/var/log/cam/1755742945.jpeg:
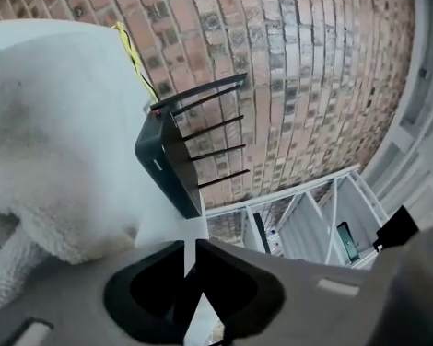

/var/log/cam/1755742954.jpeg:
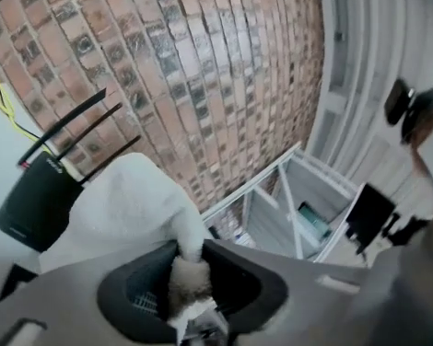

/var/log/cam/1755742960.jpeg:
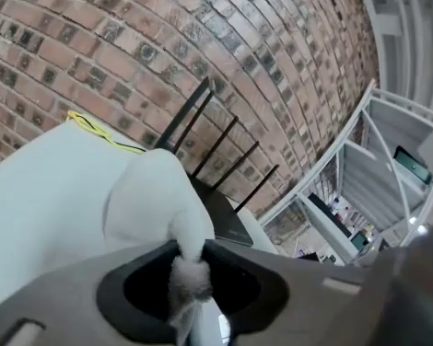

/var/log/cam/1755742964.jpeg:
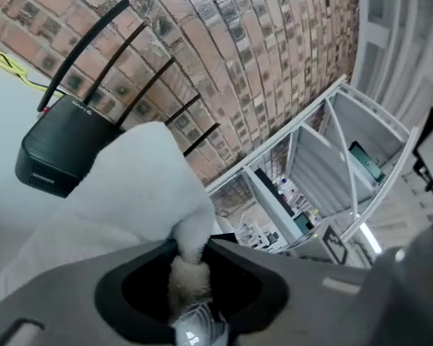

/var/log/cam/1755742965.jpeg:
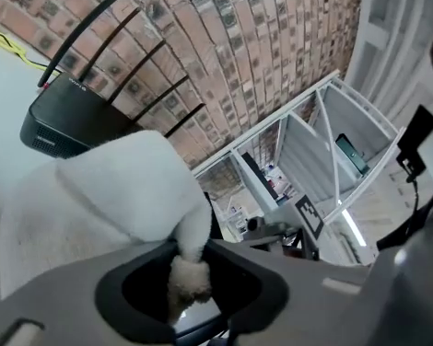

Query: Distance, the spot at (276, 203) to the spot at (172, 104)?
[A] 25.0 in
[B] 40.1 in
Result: [A]
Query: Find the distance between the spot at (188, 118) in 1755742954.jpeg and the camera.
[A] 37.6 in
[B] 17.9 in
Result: [B]
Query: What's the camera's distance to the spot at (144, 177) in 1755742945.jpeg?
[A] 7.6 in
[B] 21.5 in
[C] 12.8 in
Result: [A]
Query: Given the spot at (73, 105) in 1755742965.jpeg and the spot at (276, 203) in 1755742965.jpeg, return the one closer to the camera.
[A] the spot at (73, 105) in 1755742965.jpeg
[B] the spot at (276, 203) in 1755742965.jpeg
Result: [A]
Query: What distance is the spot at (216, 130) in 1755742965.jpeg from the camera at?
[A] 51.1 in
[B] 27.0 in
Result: [B]
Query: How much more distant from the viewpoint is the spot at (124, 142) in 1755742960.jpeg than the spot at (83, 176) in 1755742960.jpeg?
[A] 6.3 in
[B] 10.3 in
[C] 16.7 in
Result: [A]
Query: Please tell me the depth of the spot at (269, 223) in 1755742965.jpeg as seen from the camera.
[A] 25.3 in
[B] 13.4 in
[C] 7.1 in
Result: [C]
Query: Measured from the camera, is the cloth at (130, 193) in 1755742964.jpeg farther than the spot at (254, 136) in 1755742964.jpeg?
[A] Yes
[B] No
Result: [B]
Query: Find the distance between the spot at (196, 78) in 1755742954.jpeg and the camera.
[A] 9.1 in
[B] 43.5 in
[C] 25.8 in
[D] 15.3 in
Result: [D]
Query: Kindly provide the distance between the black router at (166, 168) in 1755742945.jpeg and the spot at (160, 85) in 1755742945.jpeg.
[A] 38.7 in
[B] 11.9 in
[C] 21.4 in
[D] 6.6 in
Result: [B]
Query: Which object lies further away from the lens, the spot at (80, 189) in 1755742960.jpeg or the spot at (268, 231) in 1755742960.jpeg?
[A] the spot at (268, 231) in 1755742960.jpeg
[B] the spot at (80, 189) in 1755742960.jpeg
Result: [A]
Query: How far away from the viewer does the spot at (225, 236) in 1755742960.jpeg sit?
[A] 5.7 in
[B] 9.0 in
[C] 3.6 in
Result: [B]
